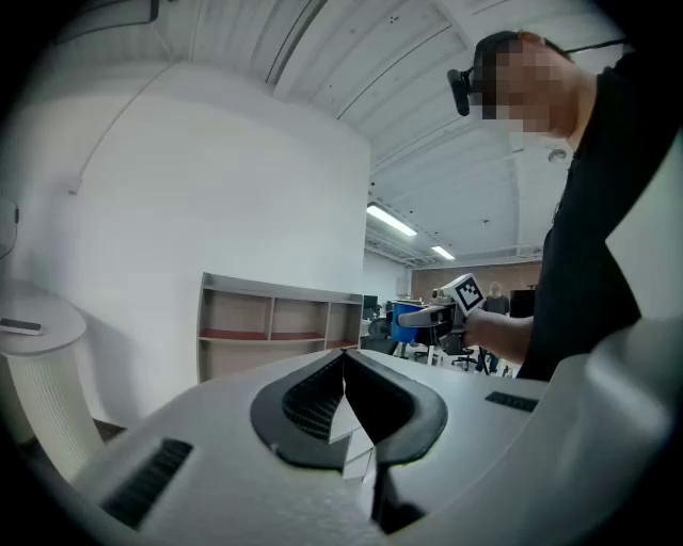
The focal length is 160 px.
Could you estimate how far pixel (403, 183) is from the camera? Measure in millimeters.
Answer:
approximately 2076 mm
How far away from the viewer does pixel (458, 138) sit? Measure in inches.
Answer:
approximately 45.4 in
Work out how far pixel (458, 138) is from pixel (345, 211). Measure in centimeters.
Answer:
approximately 148.9 cm
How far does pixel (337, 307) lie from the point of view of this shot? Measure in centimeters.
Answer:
approximately 106.9 cm
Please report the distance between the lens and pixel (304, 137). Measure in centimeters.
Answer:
approximately 100.0 cm
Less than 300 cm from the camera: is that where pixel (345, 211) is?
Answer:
yep
